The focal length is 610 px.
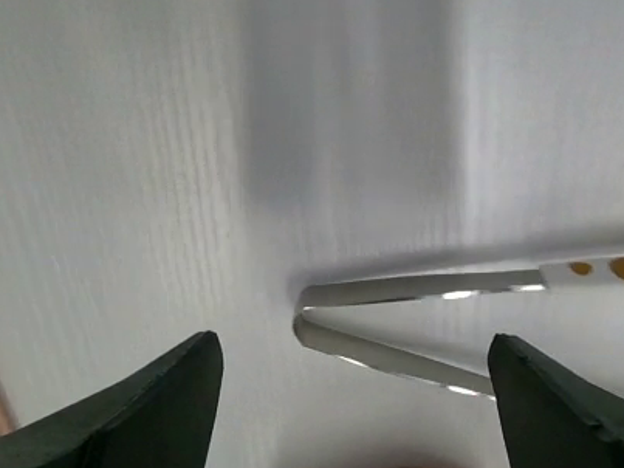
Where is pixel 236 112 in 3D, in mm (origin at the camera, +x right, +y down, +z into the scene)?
(-22, -35, 180)

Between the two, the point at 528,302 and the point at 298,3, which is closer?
the point at 298,3

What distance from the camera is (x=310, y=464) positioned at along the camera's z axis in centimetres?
23.2

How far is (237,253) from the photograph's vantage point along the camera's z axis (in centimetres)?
19.7

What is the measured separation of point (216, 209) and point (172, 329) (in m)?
0.047

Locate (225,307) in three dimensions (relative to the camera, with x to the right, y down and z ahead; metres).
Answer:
(-0.029, 0.025, 0.205)

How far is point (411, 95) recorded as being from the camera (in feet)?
0.574

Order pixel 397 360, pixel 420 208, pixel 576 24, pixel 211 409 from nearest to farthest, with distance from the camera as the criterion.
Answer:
pixel 211 409 < pixel 576 24 < pixel 420 208 < pixel 397 360

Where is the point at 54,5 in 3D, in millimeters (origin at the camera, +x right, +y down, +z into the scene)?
(-68, -61, 171)

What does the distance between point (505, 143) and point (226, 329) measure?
0.361 feet

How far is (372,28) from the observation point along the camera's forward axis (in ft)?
0.554

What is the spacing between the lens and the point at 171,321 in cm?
20.8

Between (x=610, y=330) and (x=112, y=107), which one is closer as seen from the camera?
(x=112, y=107)

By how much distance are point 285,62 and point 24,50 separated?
72 millimetres

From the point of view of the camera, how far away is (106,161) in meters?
0.188

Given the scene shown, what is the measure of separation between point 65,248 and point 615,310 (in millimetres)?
185

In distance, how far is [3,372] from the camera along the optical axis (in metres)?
0.220

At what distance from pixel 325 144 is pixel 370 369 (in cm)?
8.3

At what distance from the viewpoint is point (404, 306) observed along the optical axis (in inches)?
7.96

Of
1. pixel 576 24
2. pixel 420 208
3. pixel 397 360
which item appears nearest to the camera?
pixel 576 24

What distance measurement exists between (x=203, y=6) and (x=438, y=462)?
0.592ft

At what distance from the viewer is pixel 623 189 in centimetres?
18.3
